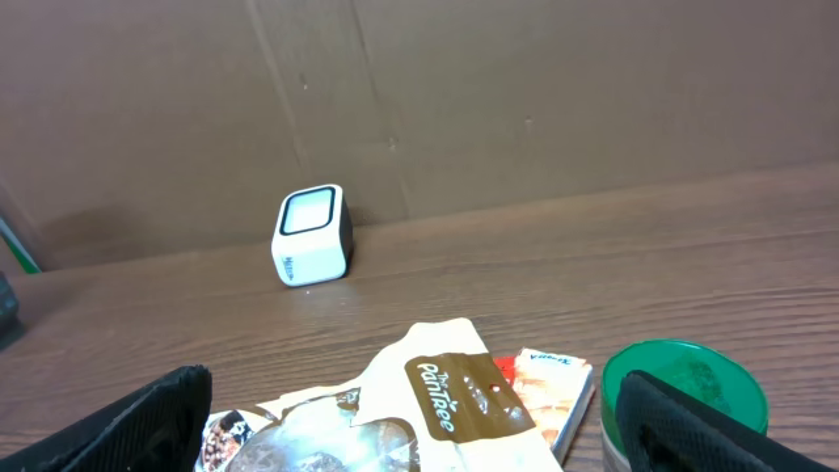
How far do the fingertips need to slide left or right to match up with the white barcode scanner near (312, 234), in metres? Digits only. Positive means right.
-0.128
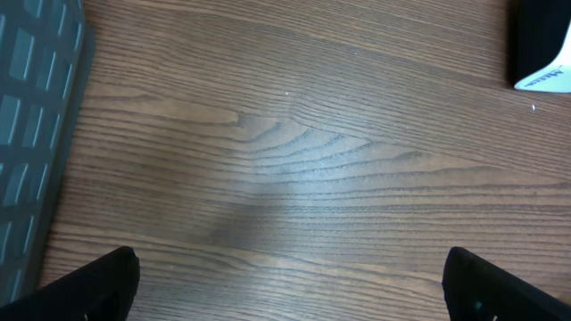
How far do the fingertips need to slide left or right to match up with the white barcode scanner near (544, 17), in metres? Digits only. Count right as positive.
0.245
